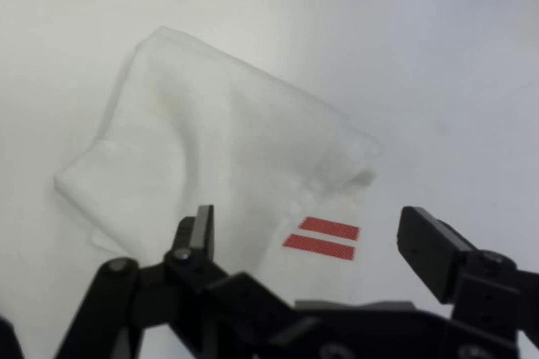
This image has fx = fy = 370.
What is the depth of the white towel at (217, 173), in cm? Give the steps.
True span ≈ 16.0 cm
Edges: (114, 109), (297, 224)
Span in pixels = √((297 - 114)² + (224 - 109)²) = 216 px
Depth = focal length × true span / span in pixels = 370 × 16.0 / 216 = 27.4 cm
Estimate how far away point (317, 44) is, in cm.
26.4
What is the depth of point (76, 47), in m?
0.277
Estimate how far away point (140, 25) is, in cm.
27.4
